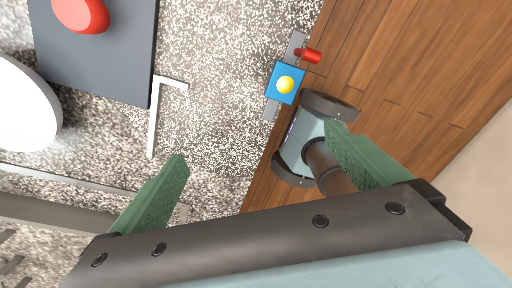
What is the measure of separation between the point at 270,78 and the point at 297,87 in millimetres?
47

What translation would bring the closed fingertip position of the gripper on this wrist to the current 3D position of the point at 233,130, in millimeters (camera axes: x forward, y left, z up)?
(249, 44, 32)

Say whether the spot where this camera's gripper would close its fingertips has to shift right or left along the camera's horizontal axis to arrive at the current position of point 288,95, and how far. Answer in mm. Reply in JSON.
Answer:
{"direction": "right", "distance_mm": 56}

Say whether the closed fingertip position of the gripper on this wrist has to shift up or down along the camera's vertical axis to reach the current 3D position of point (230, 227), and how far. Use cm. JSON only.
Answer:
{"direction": "down", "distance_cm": 2.3}

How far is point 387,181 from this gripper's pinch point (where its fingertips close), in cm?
9.3

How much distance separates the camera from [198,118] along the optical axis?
1.273 feet

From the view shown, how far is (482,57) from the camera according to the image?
1186mm

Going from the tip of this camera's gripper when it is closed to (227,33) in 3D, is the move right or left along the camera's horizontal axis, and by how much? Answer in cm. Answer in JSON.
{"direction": "left", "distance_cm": 4.5}

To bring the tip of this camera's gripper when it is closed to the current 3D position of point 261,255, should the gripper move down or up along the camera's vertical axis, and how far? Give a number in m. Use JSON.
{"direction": "down", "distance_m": 0.026}

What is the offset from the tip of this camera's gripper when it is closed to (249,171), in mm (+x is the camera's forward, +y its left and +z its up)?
(298, 13, -60)

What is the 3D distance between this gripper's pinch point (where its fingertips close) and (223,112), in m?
0.247

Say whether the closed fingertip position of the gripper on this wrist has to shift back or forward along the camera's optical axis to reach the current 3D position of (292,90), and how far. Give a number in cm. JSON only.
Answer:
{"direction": "forward", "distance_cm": 16.7}

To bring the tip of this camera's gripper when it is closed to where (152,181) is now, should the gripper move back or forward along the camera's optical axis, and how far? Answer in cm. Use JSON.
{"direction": "back", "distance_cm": 3.0}

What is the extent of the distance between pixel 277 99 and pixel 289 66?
0.054 meters

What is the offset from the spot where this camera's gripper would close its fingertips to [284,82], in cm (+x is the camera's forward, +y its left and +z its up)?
(15.3, -4.7, 10.1)

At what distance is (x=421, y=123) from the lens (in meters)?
1.384

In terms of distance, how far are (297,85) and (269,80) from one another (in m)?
0.046

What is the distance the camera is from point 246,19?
31.1 centimetres

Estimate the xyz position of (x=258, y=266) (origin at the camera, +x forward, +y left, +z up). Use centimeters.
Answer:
(4.9, -0.1, -3.1)

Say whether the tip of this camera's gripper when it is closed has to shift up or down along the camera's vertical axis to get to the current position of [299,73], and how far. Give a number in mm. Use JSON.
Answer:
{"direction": "up", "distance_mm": 115}
